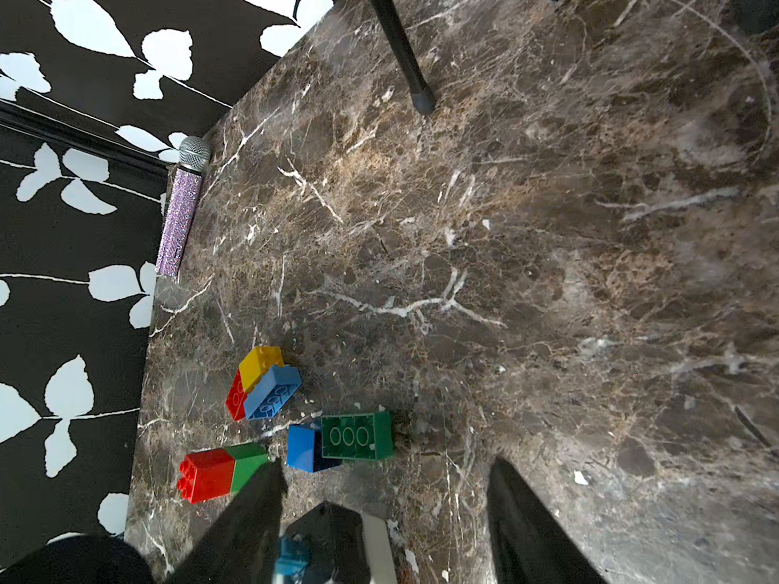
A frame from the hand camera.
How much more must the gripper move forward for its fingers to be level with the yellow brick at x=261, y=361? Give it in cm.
24.1 cm

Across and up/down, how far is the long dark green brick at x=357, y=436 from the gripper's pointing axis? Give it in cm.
left: 1.8 cm and down: 14.9 cm

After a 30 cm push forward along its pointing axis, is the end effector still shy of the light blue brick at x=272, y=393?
no

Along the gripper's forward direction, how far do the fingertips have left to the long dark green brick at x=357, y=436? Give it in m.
0.140 m

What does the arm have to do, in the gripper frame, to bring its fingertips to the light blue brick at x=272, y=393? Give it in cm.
left: 11.2 cm, down: 18.3 cm and forward: 21.8 cm

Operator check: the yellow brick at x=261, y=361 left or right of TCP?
left

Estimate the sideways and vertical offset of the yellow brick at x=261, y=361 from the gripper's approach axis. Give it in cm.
left: 12.7 cm and down: 16.3 cm

